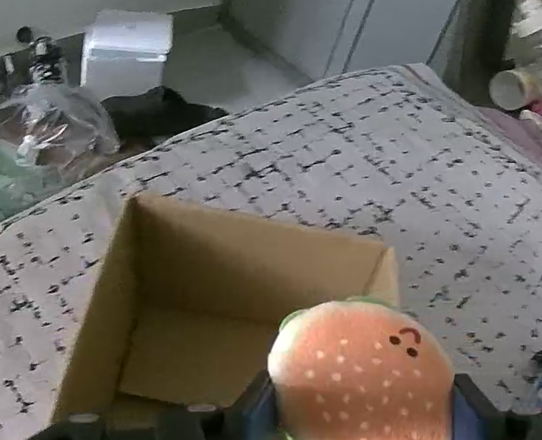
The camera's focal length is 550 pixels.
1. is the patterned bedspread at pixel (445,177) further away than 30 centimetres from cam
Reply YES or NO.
YES.
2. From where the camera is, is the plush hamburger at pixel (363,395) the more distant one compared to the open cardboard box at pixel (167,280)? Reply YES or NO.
NO.
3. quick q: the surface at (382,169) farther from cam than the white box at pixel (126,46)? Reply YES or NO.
NO.
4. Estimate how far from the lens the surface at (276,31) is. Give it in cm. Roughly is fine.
~146 centimetres.
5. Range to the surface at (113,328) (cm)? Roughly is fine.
~28 centimetres.
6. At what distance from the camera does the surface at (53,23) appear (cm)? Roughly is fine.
~120 centimetres.
